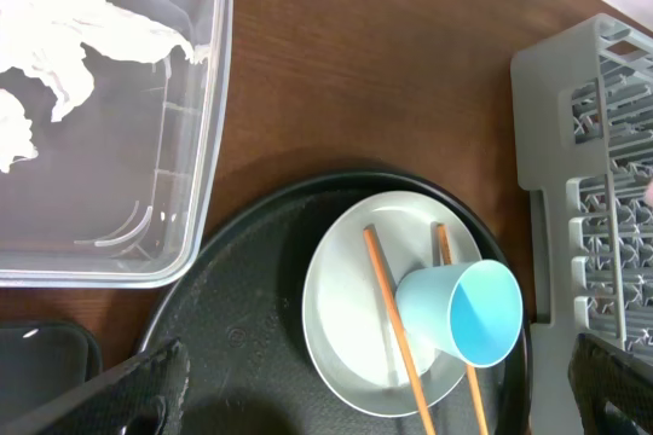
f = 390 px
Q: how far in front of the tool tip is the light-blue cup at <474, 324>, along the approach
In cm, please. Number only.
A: 17.8
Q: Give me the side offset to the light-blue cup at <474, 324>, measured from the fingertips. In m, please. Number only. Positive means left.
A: -0.075
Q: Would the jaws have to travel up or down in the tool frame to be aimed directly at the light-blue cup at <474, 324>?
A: down
